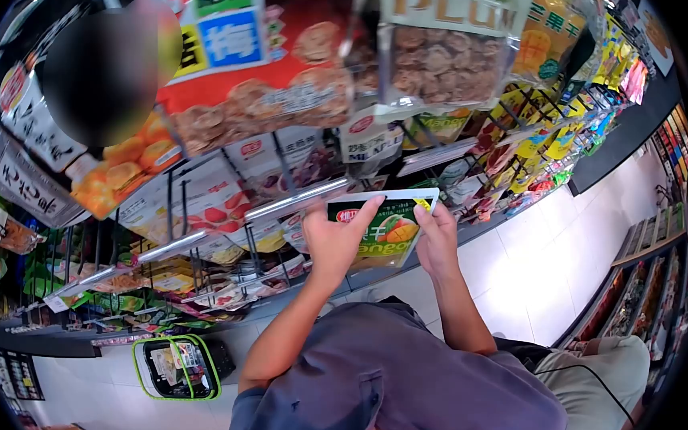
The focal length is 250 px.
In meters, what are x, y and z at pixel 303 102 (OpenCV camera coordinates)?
(-0.029, -0.082, 0.164)

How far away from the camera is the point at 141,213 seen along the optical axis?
356mm

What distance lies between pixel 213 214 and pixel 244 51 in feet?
1.121

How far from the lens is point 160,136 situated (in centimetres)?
15.2

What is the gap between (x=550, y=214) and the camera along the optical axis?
62.23 inches

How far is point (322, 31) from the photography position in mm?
118

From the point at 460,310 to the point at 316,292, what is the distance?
0.242 m

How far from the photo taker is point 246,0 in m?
0.084

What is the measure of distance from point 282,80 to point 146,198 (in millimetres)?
398

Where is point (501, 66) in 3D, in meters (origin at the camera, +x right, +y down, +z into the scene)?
(0.161, -0.146, 0.176)

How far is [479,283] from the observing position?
1.595 meters

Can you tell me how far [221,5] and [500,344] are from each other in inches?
52.13

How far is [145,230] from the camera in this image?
397 mm

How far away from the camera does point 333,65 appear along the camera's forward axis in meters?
0.153

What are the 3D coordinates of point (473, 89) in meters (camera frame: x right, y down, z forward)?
(0.127, -0.119, 0.191)

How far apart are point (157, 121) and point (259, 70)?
9.4cm

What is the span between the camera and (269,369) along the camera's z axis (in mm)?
312

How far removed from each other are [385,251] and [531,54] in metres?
0.390
